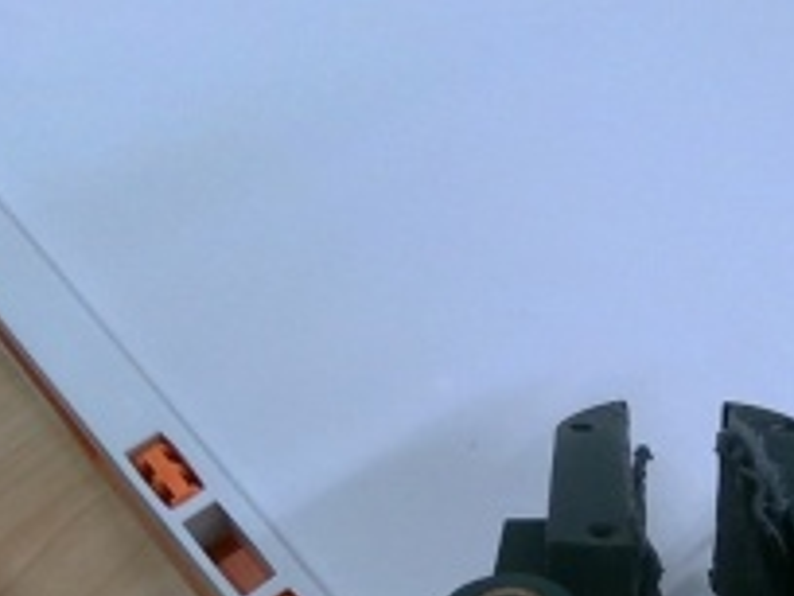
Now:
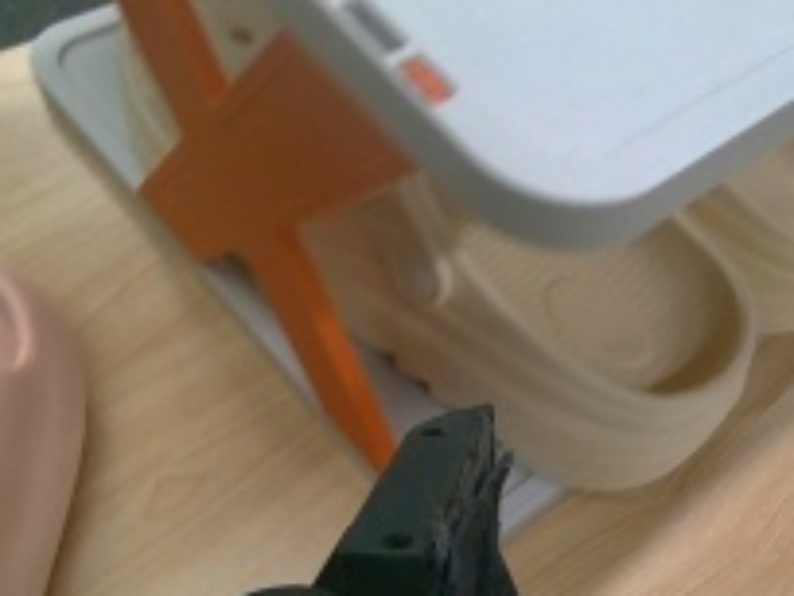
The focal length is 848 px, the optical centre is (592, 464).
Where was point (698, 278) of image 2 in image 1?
hidden
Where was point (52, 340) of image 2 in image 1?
out of view
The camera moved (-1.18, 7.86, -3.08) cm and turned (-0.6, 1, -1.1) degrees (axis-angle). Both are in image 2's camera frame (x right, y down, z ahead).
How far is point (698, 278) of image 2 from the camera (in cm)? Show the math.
Match in image 1: hidden, so can't triangulate
Estimated depth: about 27.7 cm
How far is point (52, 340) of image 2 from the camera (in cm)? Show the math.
Match in image 1: out of view, so can't triangulate
Estimated depth: about 24.7 cm
